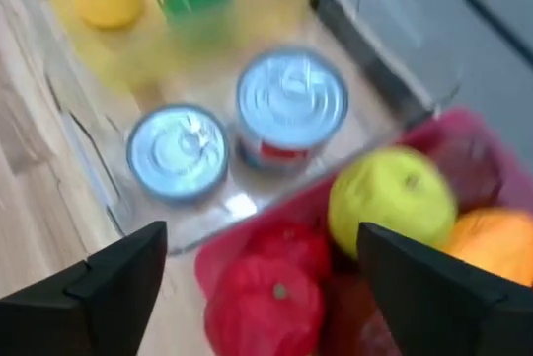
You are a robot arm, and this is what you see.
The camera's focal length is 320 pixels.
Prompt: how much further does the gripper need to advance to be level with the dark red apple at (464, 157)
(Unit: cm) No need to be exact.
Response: 13 centimeters.

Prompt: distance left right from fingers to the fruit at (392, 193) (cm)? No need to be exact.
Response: Roughly 8 centimeters to the right.

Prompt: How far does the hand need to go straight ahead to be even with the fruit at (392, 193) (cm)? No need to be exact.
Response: Approx. 8 centimeters.

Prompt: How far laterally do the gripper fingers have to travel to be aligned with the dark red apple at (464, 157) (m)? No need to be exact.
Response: 0.16 meters to the right, more or less.

